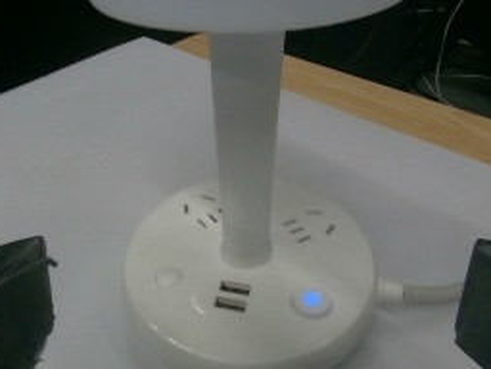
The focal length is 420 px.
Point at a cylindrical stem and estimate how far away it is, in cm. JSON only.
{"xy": [246, 52], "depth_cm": 12.2}
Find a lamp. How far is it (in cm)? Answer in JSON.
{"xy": [252, 277], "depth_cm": 18.1}
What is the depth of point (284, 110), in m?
0.336
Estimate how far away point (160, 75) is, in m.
0.391
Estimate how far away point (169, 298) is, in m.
0.177
